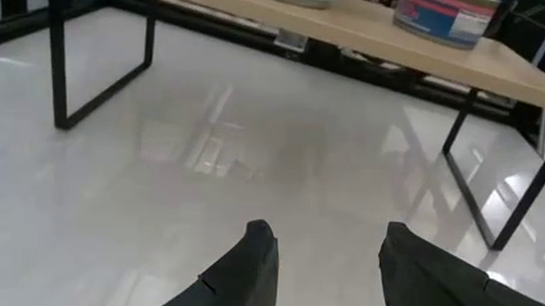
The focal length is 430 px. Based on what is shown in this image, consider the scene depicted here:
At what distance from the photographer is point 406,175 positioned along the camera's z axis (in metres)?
0.534

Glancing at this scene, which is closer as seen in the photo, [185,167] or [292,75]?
[185,167]

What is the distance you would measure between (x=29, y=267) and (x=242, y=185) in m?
0.201

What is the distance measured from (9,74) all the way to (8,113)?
90 millimetres

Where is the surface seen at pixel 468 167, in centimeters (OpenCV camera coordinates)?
(27.6, 2.0, 58.8)

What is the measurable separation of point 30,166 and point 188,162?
142 millimetres

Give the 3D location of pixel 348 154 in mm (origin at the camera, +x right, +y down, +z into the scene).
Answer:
(98, 2, 542)

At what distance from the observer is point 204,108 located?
0.553 m

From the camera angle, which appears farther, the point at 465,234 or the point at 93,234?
the point at 465,234

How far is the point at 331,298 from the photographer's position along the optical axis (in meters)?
0.332

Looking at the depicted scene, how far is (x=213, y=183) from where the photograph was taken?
426 millimetres

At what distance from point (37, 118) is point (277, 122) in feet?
0.912

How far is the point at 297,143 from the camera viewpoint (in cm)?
53.3

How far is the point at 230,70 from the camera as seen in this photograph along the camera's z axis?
2.238 ft

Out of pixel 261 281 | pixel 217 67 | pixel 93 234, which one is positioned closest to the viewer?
pixel 261 281

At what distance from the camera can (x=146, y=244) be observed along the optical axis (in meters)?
0.336

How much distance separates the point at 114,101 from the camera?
51.3cm

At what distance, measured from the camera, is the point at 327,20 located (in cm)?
36.5

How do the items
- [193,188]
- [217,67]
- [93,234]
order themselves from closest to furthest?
[93,234] < [193,188] < [217,67]

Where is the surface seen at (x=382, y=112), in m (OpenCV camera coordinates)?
(0.181, -0.066, 0.693)

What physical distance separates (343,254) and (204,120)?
0.246m

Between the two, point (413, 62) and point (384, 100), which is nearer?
point (413, 62)

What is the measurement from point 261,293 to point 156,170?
0.362 m
